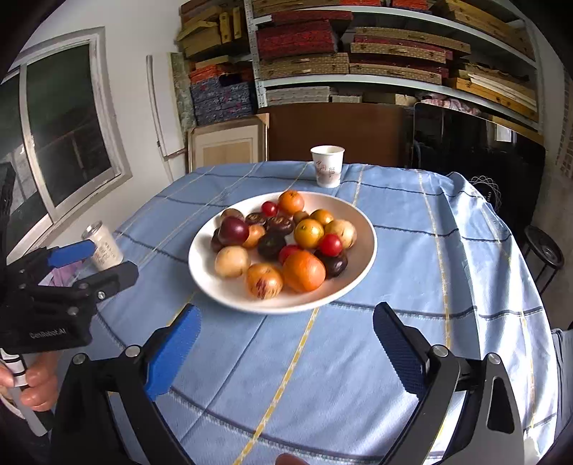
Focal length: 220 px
Physically speaking, which is wider, the paper cup at (327, 157) or the orange fruit at (303, 270)?
The paper cup.

Horizontal direction for moving the plate at (229, 293) to the paper cup at (327, 157)? (left/right)
Right.

If the orange fruit at (303, 270) were slid to the paper cup at (327, 157), which way would it move in the image, down or up?
Up.

